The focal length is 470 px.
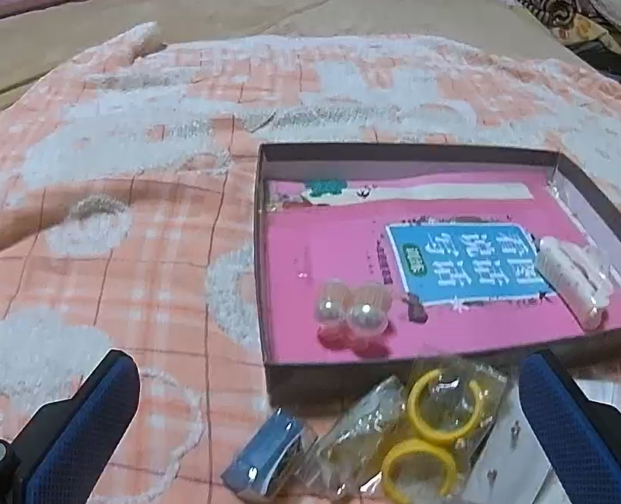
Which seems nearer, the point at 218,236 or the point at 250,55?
the point at 218,236

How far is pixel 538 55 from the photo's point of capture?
0.834 metres

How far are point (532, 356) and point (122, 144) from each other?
45.6 cm

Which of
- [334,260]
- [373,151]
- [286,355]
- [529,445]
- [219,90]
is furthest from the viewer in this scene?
[219,90]

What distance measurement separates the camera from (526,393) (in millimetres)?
103

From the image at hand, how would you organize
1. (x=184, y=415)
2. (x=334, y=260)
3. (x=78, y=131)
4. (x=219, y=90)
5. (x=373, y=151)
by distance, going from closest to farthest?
(x=184, y=415) → (x=334, y=260) → (x=373, y=151) → (x=78, y=131) → (x=219, y=90)

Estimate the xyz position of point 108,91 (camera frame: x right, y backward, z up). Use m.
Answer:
(-0.273, -0.564, 0.212)

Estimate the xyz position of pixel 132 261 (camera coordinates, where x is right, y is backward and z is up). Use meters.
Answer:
(-0.131, -0.329, -0.008)

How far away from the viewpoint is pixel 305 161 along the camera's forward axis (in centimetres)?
40.6

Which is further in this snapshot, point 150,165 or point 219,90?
point 219,90

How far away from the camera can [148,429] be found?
9.03 inches

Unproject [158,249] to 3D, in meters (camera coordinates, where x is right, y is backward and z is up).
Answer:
(-0.113, -0.339, 0.001)

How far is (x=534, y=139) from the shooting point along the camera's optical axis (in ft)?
1.714

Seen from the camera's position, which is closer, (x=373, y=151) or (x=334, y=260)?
(x=334, y=260)

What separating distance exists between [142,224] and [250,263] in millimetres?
98

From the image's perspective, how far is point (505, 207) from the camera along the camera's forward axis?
40.4 centimetres

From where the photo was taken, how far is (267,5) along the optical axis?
3.294 feet

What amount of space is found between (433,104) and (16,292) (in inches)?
20.43

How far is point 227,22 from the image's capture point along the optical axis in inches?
34.72

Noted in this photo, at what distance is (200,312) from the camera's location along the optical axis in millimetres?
299

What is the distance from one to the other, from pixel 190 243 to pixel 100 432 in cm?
26.6

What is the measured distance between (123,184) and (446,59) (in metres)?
0.606

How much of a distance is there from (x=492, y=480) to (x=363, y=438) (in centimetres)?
7.0
